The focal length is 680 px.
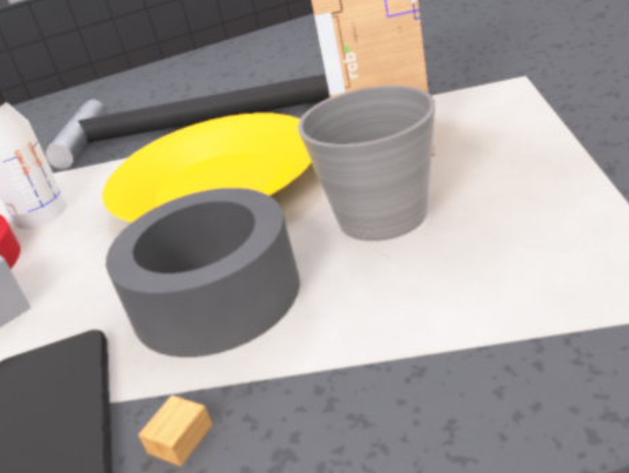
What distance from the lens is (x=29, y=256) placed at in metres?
0.53

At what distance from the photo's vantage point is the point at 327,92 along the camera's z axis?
2.134 ft

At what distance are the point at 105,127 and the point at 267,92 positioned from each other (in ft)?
0.56

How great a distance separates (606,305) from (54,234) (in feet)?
1.35

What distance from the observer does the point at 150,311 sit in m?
0.37

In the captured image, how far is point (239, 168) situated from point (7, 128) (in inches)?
7.31

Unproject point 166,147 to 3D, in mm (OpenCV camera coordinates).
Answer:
(-132, -79, 605)

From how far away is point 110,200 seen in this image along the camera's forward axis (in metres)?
0.53

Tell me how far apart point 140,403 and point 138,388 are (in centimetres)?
1.2

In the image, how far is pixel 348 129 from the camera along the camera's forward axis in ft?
1.55

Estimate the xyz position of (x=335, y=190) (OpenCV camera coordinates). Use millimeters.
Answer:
(13, -29, 429)

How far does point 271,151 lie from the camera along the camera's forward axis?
57.8cm

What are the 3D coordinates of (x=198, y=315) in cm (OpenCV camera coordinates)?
(-6.4, 4.3, 36.8)

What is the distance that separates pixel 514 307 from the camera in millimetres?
369

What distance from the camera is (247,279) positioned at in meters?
0.37

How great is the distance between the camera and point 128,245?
410 mm
